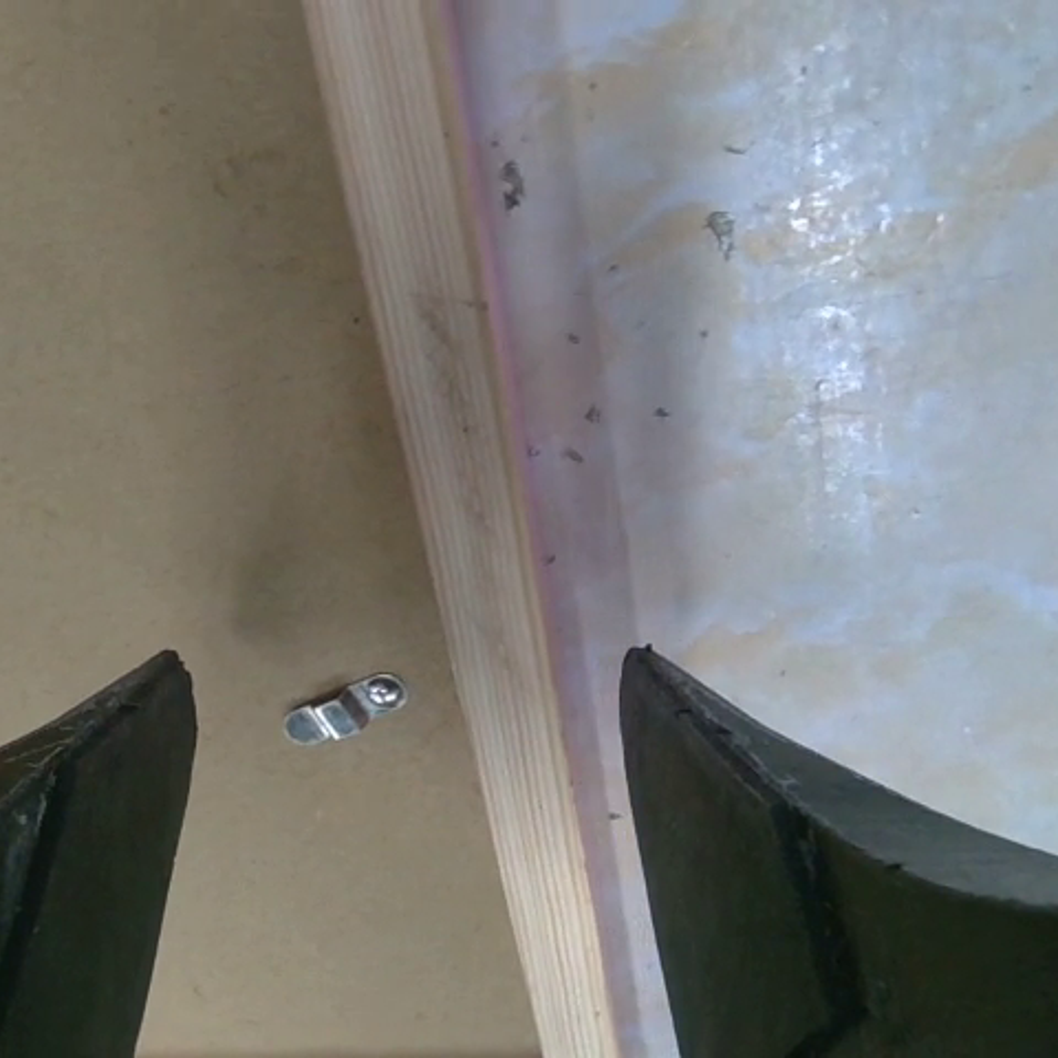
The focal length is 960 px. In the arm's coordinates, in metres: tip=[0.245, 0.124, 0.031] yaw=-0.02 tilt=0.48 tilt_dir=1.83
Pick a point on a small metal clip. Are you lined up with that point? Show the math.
Small metal clip: at (331, 717)
Spot straight below the gripper: (423, 614)
Error right in the image ≈ -0.018 m
Error up in the image ≈ -0.023 m
Image right, in the arm's axes = (cos(yaw), sin(yaw)) = (cos(-0.02), sin(-0.02)) = (1.000, -0.020)
Image up, in the arm's axes = (-sin(yaw), cos(yaw)) = (0.020, 1.000)
Move = error right · image right + error up · image up = -0.018 · (1.000, -0.020) + (-0.023) · (0.020, 1.000) = (-0.018, -0.023) m
Goal = tip + move = (0.245, 0.124) + (-0.018, -0.023) = (0.227, 0.101) m
Distance to move = √((-0.018)² + (-0.023)²) = 0.029 m
Lined up (within 0.02 m)? 0.029 ≥ 0.02, so no
